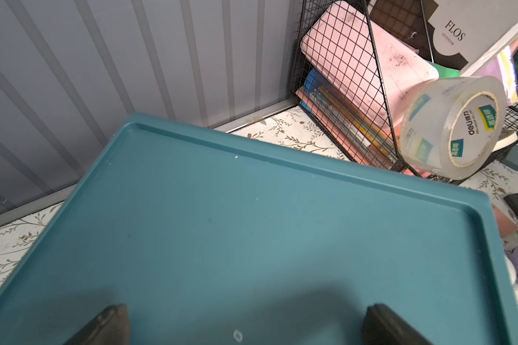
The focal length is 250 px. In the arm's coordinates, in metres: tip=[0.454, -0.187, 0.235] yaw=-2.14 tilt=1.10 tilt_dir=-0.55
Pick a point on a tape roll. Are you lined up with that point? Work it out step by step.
Tape roll: at (454, 119)
Where the gripper would land, going straight down: (242, 317)
Offset right in the picture ≈ 0.220 m
Offset up in the picture ≈ 0.183 m
Picture right, in the arm's axes = (cos(yaw), sin(yaw)) = (cos(-2.14), sin(-2.14)) = (-0.539, -0.842)
Picture up, in the arm's axes = (-sin(yaw), cos(yaw)) = (0.842, -0.539)
Move = offset right × picture right + offset up × picture up = 0.220 × (-0.539, -0.842) + 0.183 × (0.842, -0.539) = (0.036, -0.284) m
Goal = tip + move = (0.454, -0.187) + (0.036, -0.284) = (0.490, -0.471) m
Distance to move = √(0.036² + (-0.284)²) = 0.286 m
Lined up (within 0.02 m)? 0.286 ≥ 0.02, so no
